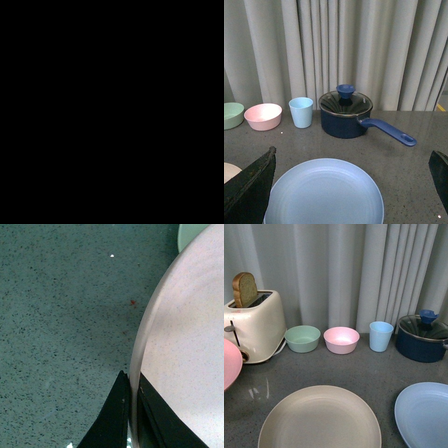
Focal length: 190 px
Q1. How far ahead of the fingertips is the light blue plate at <324, 196>, measured along the gripper's pointing direction? Use inches. Number only.
A1. 6.9

Q2. What up/down adjustment of the end effector, in its own frame, centers it on the light blue plate at <324, 196>? Use inches. Number only. Count down as positive.
A2. 10.9

Q3. Does the light blue plate at <324, 196> lie left or right of the jaws?
A3. left

